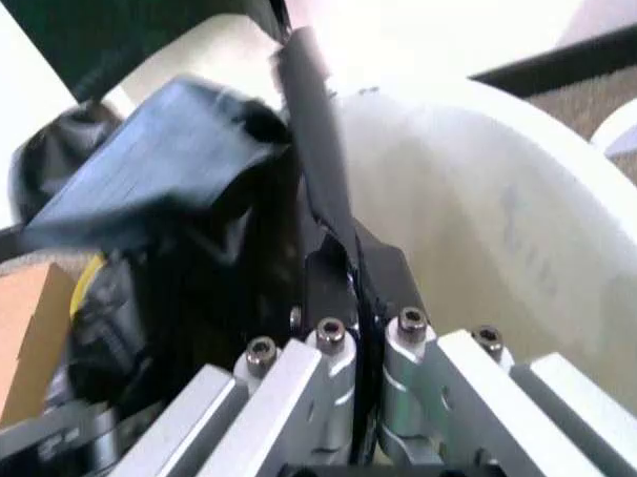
What distance is the spot at pixel <554, 109> from the camera at? Give it in meters. Format: JSON
=> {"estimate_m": 0.501}
The spot at pixel <628, 16> is how far from the camera? Give it in meters. Format: JSON
=> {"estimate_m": 0.454}
Tell me how far into the scene the spot at pixel <242, 3> sits, measured from the camera. Give it in meters. Format: JSON
=> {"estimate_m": 0.353}
Where along the depth axis is the spot at pixel <221, 66>, counting from the camera? Give it in meters. Format: JSON
=> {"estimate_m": 0.450}
Quick sanity check: the spot at pixel <602, 9> more than 0.7 meters out from the camera? Format: JSON
=> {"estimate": false}
Checking: how far is the spot at pixel <477, 15> from my camera right now? Give it in meters. Format: JSON
=> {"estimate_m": 0.433}
Work out how far the spot at pixel <129, 77> is from the camera's viewpoint. Give it in meters. Format: JSON
=> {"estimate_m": 0.433}
How far apart are the spot at pixel <129, 77> and the spot at pixel <602, 9> in real space, point to point? Give it in meters. Format: JSON
=> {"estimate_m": 0.616}
